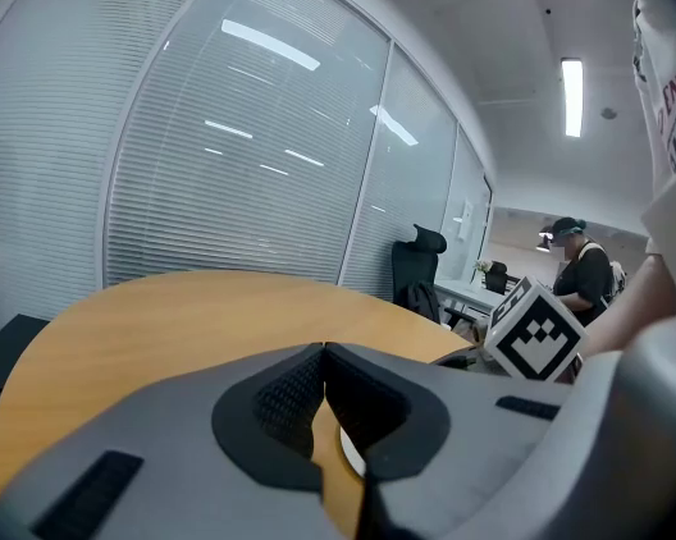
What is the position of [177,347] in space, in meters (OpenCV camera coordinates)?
(-0.255, 0.132, 0.246)

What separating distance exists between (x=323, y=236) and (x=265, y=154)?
0.455 m

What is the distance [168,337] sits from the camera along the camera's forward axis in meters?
0.257

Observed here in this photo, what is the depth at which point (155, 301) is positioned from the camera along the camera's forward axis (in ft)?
1.083

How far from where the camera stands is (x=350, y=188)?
934 mm

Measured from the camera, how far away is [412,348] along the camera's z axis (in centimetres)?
45.5

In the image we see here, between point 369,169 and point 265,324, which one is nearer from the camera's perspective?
point 265,324

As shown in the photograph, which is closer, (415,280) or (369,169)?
(369,169)

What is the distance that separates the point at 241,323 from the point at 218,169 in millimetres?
568

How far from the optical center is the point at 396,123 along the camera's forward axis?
3.200 feet

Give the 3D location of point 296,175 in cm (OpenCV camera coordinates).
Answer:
(-17.6, -40.5, 75.8)

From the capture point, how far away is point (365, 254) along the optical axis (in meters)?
1.112

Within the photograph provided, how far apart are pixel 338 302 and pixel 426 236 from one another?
2.708 feet

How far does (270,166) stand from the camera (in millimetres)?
684

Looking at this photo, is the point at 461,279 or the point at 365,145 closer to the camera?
the point at 365,145

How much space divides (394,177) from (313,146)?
56.9 cm

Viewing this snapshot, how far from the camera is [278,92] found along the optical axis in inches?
22.99
